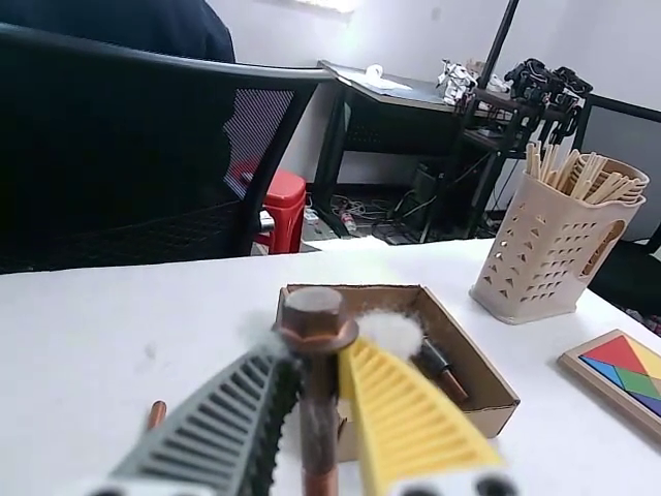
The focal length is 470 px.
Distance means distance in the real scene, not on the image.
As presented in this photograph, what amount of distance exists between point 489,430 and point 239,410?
322 millimetres

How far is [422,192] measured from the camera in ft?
7.935

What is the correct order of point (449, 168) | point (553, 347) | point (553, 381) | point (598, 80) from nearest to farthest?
point (553, 381), point (553, 347), point (449, 168), point (598, 80)

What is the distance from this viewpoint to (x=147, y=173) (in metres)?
0.656

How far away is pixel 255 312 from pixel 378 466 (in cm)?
37.7

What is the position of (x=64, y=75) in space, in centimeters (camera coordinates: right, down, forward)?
(-28.6, -18.4, 50.1)

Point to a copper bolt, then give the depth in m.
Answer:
(317, 393), 0.120 m

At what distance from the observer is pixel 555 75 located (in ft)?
5.597

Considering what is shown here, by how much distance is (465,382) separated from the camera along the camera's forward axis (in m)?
0.409

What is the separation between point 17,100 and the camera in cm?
49.9

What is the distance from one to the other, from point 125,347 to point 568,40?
2778 millimetres

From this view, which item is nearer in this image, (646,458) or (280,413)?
(280,413)

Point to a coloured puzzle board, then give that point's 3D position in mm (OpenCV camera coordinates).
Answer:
[624, 373], at (294, 126, 469)

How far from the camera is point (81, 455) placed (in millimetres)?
289

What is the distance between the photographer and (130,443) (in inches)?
11.95

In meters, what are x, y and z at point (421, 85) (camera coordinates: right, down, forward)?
(0.450, -0.809, 2.322)

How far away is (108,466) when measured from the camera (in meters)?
0.287

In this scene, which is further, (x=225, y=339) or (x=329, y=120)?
(x=329, y=120)

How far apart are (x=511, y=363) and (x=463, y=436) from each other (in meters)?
0.417
